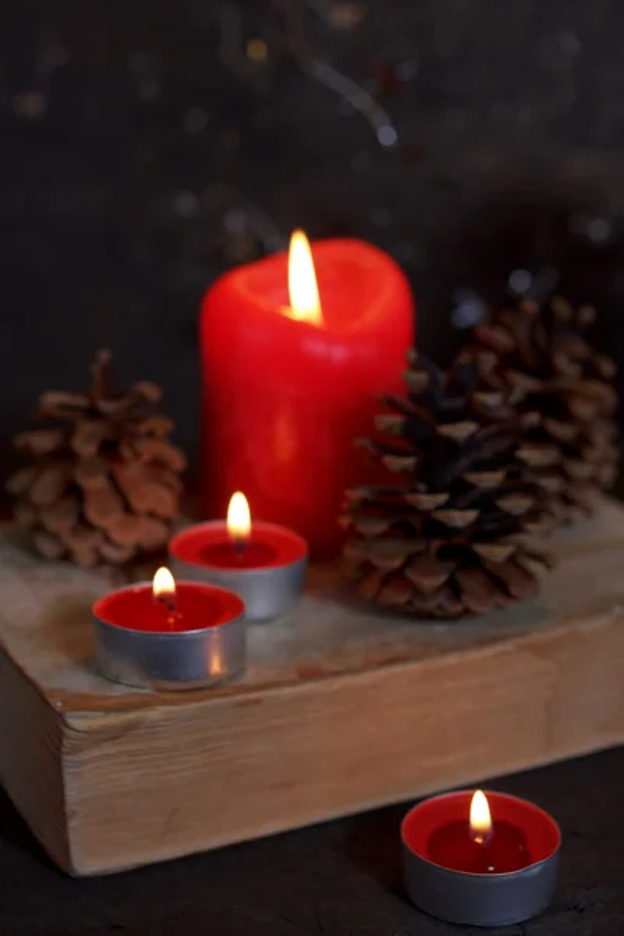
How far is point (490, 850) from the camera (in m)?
0.658
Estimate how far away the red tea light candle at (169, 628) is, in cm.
67.5
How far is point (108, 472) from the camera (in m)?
0.755
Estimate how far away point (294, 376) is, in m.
0.760
